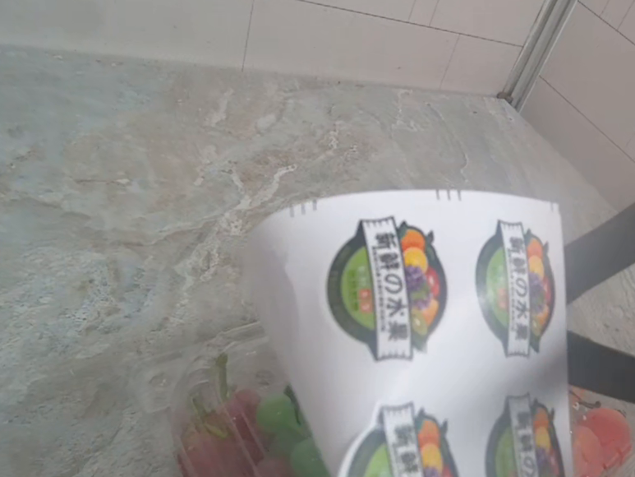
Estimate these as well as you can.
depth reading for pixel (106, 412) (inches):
13
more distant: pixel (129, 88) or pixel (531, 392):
pixel (129, 88)
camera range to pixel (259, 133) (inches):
22
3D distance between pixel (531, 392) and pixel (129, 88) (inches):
20
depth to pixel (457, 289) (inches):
3
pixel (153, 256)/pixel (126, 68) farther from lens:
pixel (126, 68)
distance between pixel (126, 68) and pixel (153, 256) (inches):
9
